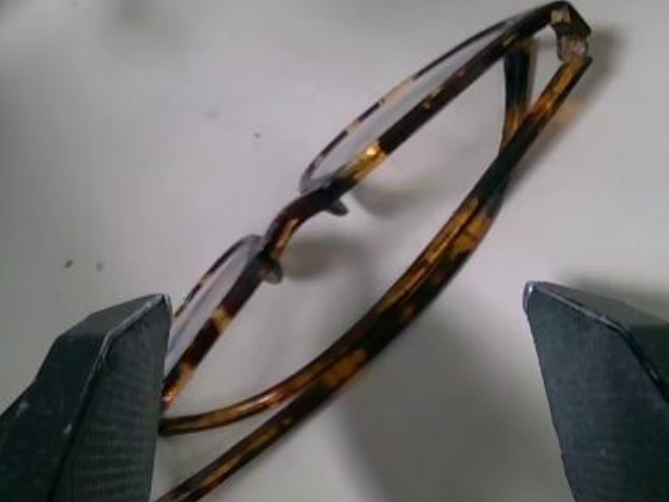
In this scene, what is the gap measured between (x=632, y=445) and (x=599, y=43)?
97mm

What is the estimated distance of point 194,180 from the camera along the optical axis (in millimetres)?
186

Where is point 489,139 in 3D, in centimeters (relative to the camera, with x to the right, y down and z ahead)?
(3.4, -2.4, 14.3)

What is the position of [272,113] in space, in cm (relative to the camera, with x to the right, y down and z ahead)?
(-1.8, -3.9, 18.4)

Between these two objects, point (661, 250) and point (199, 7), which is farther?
point (199, 7)

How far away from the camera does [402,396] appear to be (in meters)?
0.122

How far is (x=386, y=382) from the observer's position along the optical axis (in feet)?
0.410

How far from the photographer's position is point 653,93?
129mm

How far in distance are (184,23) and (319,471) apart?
179mm

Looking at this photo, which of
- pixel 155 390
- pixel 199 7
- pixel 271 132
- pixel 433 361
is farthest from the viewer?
pixel 199 7

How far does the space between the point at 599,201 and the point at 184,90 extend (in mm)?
142

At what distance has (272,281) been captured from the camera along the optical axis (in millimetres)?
148

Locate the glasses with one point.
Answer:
(380, 284)

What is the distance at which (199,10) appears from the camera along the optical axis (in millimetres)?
236

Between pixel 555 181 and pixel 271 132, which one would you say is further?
pixel 271 132

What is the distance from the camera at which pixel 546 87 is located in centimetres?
14.2

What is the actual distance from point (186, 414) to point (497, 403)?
2.77 inches

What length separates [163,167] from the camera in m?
0.197
